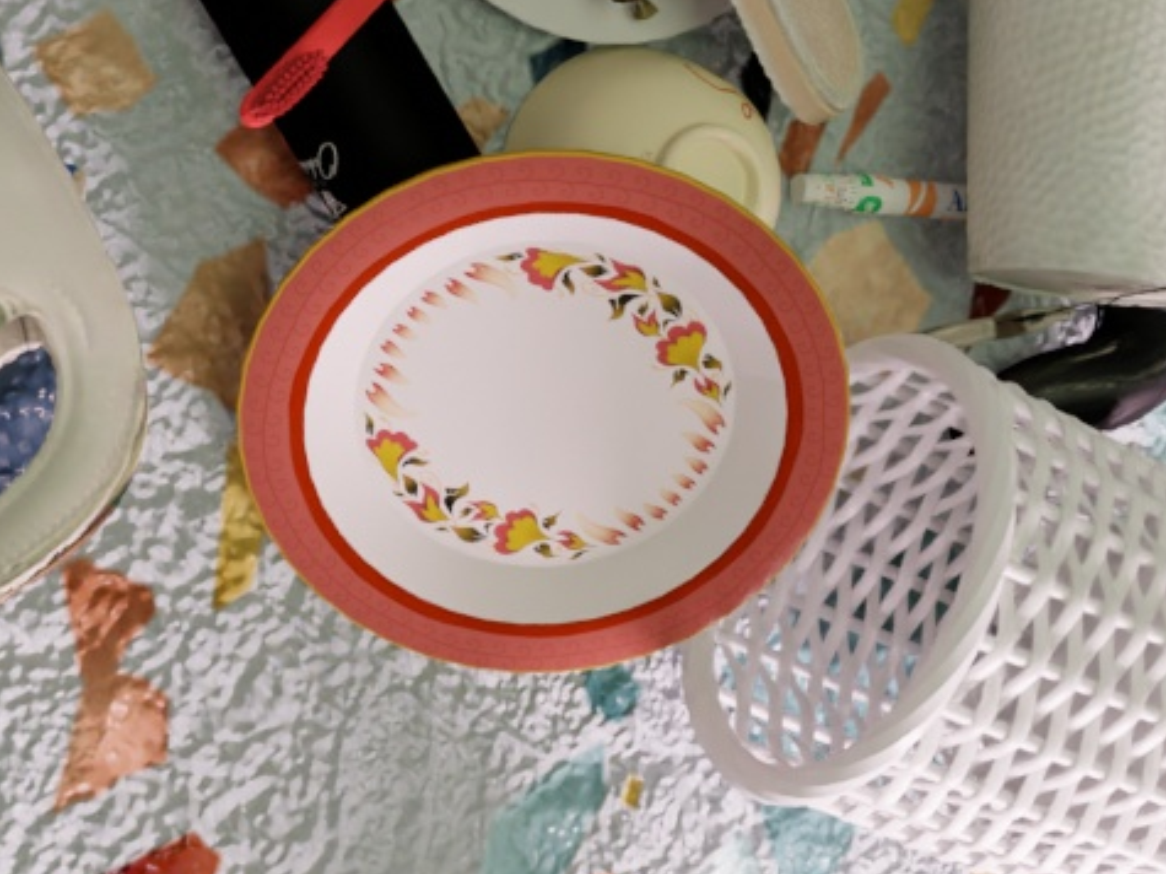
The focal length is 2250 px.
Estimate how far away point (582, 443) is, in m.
0.843
